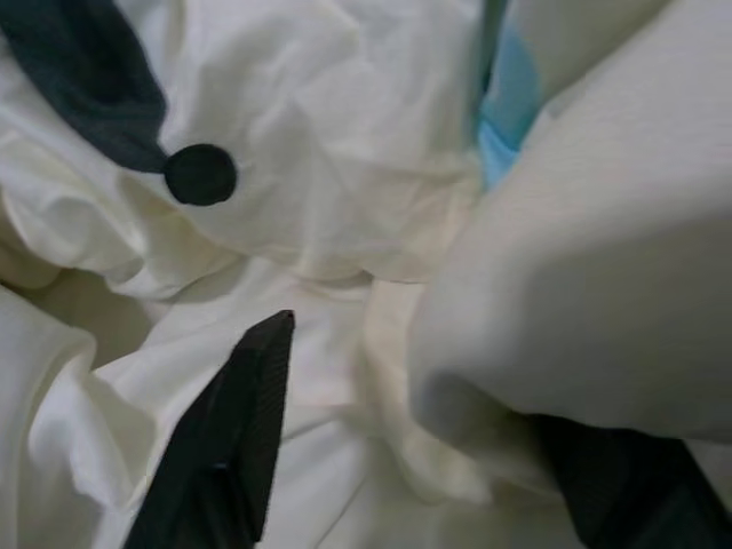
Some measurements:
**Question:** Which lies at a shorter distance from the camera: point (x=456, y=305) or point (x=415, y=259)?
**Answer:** Point (x=456, y=305).

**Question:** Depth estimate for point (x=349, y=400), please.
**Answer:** 0.130 m.

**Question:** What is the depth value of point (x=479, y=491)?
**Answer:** 0.102 m.

